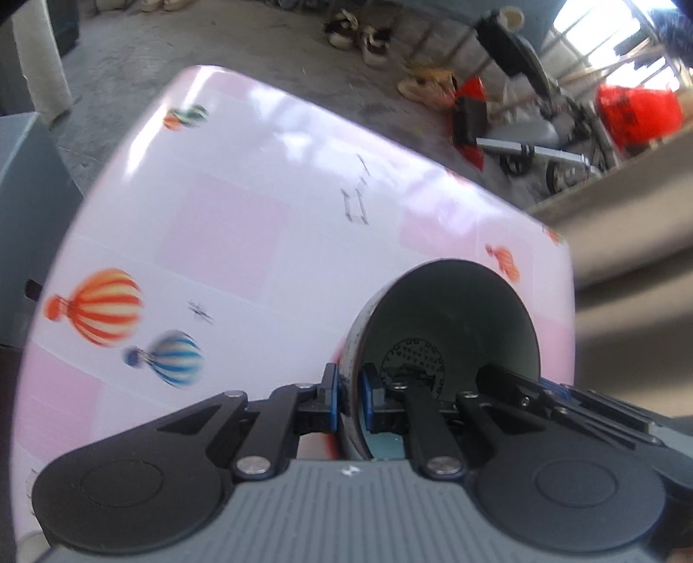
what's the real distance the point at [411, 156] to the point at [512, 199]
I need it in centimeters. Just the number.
101
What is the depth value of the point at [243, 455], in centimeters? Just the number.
6
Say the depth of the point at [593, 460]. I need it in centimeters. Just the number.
5
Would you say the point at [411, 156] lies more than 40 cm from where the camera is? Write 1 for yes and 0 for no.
0
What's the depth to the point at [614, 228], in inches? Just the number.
17
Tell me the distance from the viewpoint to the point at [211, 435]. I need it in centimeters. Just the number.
7
